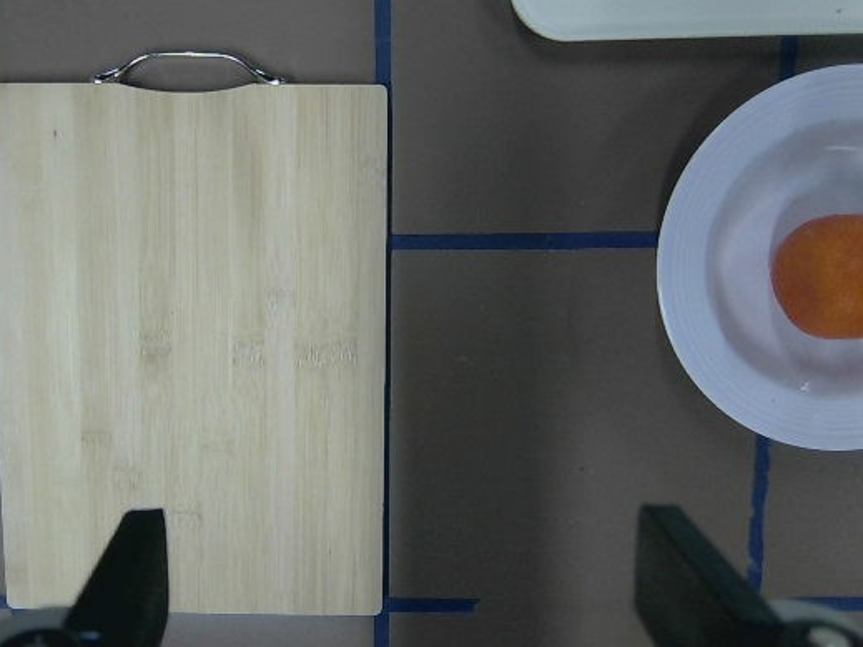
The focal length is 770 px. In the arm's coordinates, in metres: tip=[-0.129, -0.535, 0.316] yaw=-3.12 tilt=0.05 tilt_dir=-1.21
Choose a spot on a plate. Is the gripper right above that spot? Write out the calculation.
Plate: pixel (780, 165)
Going straight down, the gripper lands at: (368, 308)
Gap right in the picture ≈ 0.242 m
Gap up in the picture ≈ 0.081 m
Picture right, in the arm's axes = (cos(yaw), sin(yaw)) = (cos(-3.12), sin(-3.12)) = (-1.000, -0.022)
Picture up, in the arm's axes = (-sin(yaw), cos(yaw)) = (0.022, -1.000)
Move = gap right × picture right + gap up × picture up = 0.242 × (-1.000, -0.022) + 0.081 × (0.022, -1.000) = (-0.240, -0.086) m
Goal = tip + move = (-0.129, -0.535) + (-0.240, -0.086) = (-0.369, -0.621) m
Length of the move = √((-0.240)² + (-0.086)²) = 0.255 m
Lined up (within 0.02 m)? 0.255 ≥ 0.02, so no
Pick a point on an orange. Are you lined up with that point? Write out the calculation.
Orange: pixel (817, 271)
Going straight down, the gripper lands at: (368, 308)
Gap right in the picture ≈ 0.246 m
Gap up in the picture ≈ 0.022 m
Picture right, in the arm's axes = (cos(yaw), sin(yaw)) = (cos(-3.12), sin(-3.12)) = (-1.000, -0.022)
Picture up, in the arm's axes = (-sin(yaw), cos(yaw)) = (0.022, -1.000)
Move = gap right × picture right + gap up × picture up = 0.246 × (-1.000, -0.022) + 0.022 × (0.022, -1.000) = (-0.246, -0.027) m
Goal = tip + move = (-0.129, -0.535) + (-0.246, -0.027) = (-0.375, -0.562) m
Length of the move = √((-0.246)² + (-0.027)²) = 0.247 m
Lined up (within 0.02 m)? 0.247 ≥ 0.02, so no
